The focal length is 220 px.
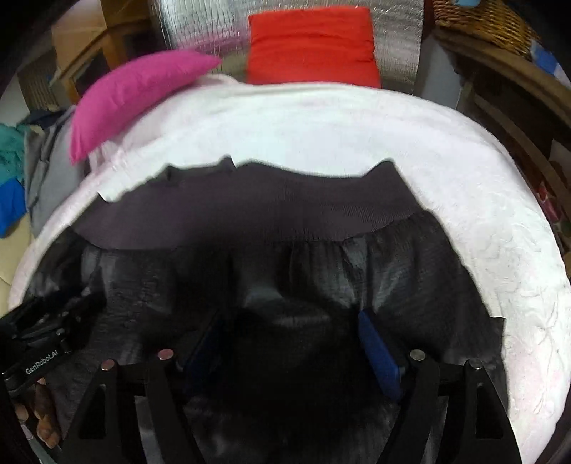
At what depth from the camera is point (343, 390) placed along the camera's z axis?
92 millimetres

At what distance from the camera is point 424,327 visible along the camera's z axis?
0.10m

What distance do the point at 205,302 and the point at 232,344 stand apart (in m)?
0.03

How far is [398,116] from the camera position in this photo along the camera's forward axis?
1.010 ft

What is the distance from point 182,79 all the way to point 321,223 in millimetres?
446

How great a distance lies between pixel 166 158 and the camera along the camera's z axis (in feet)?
1.02

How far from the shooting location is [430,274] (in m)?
0.12

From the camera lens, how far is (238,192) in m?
0.19

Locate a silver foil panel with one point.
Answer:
(200, 25)

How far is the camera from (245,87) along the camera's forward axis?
39.9 cm

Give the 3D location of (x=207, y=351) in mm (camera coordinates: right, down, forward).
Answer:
(-35, 43, 83)

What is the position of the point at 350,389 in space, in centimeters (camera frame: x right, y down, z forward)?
(3.1, 6.9, 9.2)

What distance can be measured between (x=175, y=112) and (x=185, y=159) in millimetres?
189

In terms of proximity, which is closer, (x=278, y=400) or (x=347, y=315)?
(x=278, y=400)

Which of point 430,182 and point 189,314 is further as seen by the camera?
point 430,182

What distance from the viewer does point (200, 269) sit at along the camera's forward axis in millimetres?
136

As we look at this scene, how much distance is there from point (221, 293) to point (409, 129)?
35.8 cm

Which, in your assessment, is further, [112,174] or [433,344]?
[112,174]
